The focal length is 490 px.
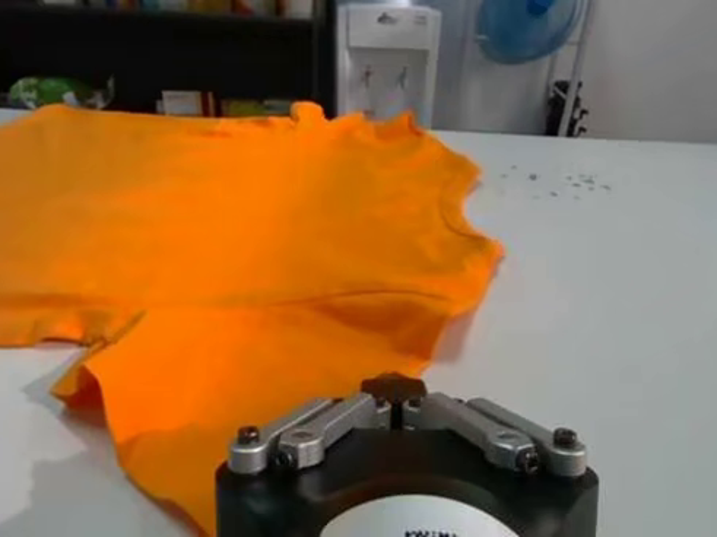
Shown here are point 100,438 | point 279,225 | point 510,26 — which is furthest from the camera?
point 510,26

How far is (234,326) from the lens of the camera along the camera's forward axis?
27.3cm

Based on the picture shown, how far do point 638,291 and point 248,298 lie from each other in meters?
0.26

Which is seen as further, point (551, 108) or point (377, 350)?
point (551, 108)

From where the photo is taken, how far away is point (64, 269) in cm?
31.8

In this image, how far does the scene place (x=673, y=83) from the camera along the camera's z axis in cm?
171.4

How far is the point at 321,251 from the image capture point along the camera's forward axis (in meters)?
0.35

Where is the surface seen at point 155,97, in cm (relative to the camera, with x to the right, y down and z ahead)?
(-76.7, -64.8, 184.1)

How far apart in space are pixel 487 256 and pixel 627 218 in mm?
175

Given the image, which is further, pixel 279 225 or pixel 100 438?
pixel 279 225

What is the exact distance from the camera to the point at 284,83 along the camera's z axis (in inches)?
69.83

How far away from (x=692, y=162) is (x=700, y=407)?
0.42 metres

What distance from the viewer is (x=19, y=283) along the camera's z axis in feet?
0.99

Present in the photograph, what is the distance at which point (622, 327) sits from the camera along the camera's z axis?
287mm

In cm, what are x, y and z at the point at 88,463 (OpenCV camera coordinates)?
(-11.2, 8.1, 20.0)

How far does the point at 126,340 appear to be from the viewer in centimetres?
24.6

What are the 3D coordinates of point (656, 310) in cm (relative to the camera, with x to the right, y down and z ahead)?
(19.0, 2.6, 30.2)

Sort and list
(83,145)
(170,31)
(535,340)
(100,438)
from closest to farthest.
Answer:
1. (100,438)
2. (535,340)
3. (83,145)
4. (170,31)

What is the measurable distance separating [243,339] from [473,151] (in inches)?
15.37

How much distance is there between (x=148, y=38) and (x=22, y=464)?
1890mm

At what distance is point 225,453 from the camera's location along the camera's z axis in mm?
202

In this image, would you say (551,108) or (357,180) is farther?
(551,108)

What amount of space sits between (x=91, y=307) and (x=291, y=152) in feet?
0.97
